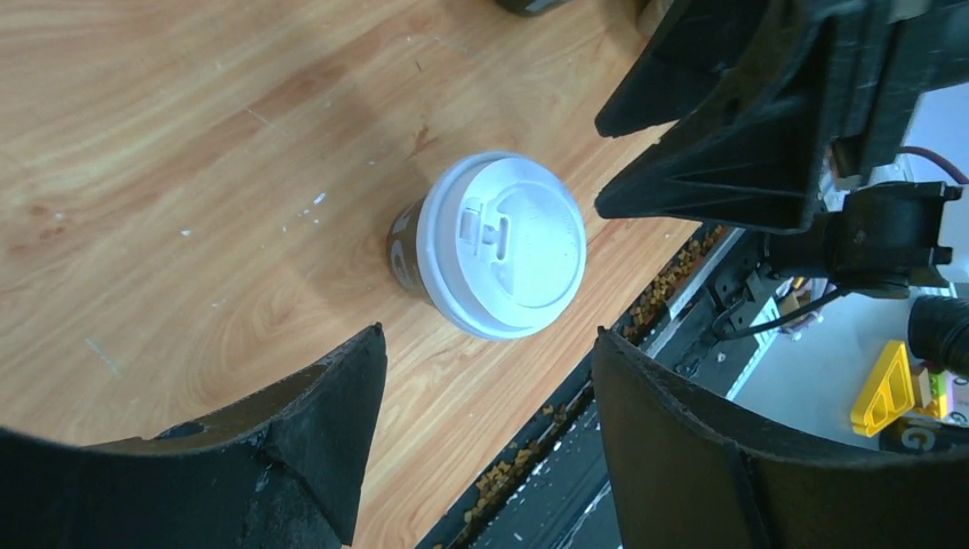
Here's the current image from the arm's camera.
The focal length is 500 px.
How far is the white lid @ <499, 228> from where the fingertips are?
0.087 meters
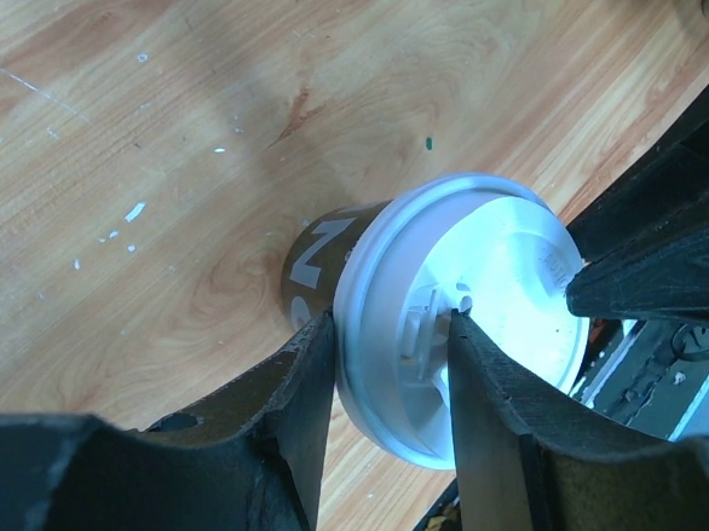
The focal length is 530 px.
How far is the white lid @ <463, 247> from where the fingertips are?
0.030 meters
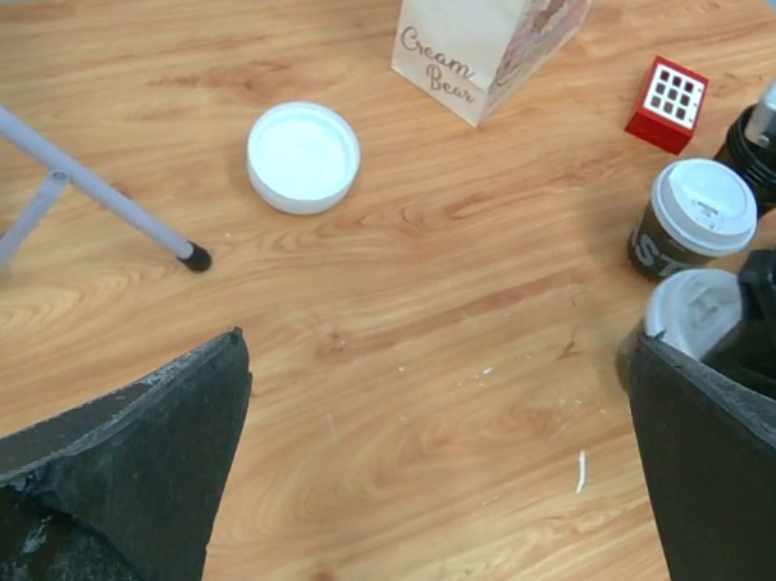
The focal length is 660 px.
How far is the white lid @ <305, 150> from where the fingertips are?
0.441 meters
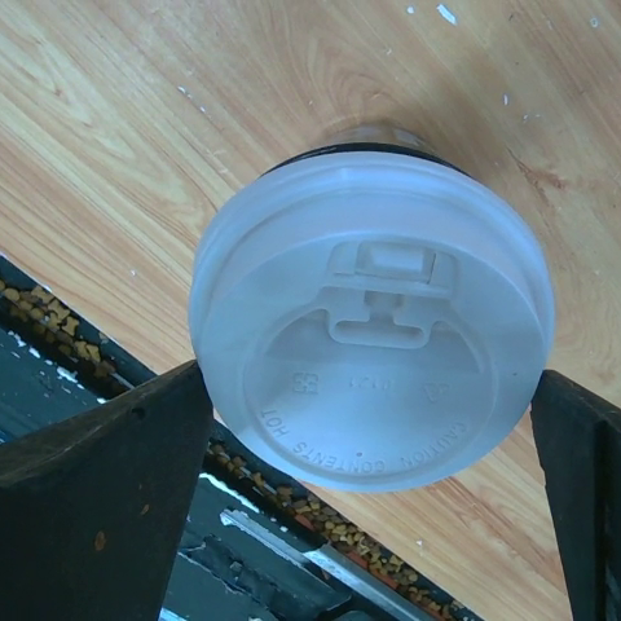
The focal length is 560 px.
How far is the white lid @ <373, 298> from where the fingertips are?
0.048 meters
